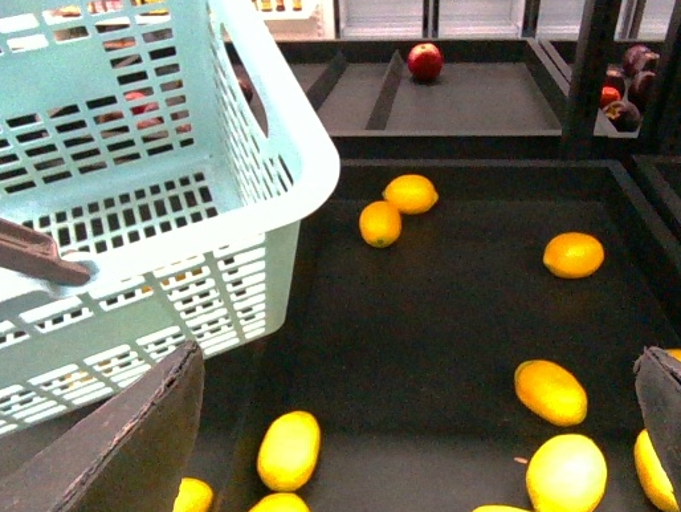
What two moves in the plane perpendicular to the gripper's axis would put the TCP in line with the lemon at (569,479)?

0.162 metres to the right, 0.344 metres down

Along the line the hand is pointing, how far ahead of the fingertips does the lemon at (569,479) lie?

0.224 metres

